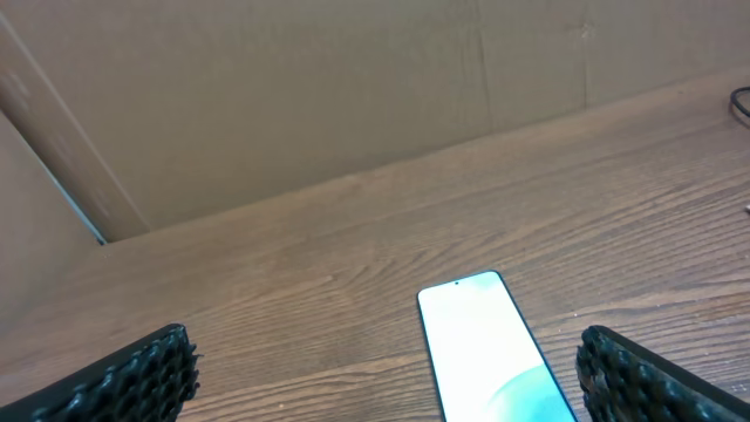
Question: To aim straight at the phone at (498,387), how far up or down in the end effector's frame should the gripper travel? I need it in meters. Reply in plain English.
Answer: 0.142 m down relative to the gripper axis.

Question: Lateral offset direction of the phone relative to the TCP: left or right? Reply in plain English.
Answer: For the phone, it's right.

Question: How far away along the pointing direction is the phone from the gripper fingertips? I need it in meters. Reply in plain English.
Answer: 0.103 m in the pointing direction.

